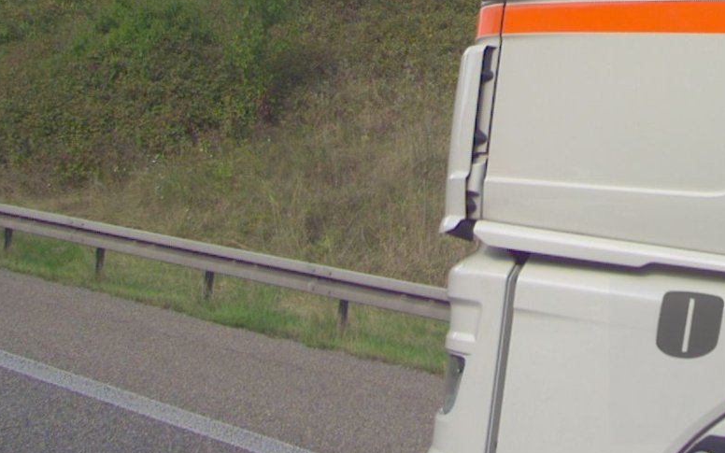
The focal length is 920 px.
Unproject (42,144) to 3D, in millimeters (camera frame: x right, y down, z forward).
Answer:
(-6525, -1641, 19654)

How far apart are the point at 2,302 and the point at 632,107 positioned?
8.37 metres

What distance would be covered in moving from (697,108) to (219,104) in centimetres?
1809

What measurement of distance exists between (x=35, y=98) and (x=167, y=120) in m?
3.28

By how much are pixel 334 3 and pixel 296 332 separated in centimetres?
1562

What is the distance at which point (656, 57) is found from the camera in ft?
7.48

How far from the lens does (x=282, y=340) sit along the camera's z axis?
926cm

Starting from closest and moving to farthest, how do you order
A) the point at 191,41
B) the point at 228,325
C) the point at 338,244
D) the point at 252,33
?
the point at 228,325, the point at 338,244, the point at 252,33, the point at 191,41

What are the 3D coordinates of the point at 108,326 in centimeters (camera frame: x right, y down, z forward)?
(-233, 89, 887)

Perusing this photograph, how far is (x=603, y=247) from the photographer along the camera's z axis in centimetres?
233

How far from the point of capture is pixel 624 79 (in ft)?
7.66

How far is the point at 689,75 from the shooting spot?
7.37ft

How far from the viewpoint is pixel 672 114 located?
2.26 metres

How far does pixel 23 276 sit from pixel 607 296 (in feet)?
34.3

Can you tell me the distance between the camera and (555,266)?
2423 millimetres

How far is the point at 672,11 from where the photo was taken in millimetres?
2262

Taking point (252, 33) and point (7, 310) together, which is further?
point (252, 33)

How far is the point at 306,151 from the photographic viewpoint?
17910mm

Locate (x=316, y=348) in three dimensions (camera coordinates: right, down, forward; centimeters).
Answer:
(-43, 113, 897)

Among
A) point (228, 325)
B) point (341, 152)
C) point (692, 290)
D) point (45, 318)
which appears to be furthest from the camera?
point (341, 152)

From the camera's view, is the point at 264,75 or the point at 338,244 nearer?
the point at 338,244

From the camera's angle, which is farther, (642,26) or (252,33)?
(252,33)

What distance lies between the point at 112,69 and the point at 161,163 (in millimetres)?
5301
